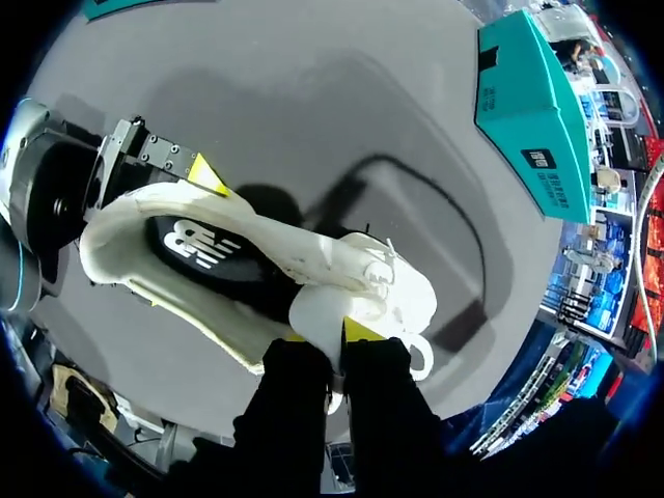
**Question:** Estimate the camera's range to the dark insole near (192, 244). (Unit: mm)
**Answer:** Roughly 139 millimetres.

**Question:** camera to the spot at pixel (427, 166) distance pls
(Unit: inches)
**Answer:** I'd say 9.2 inches.

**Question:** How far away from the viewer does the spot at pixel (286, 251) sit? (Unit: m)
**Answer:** The spot at pixel (286, 251) sits about 0.131 metres away.

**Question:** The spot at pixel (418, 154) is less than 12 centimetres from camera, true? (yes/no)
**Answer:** no

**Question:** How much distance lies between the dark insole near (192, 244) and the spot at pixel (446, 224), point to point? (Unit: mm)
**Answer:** About 275 millimetres.

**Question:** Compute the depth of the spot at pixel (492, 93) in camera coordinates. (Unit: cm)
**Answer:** Roughly 21.0 centimetres from the viewpoint.

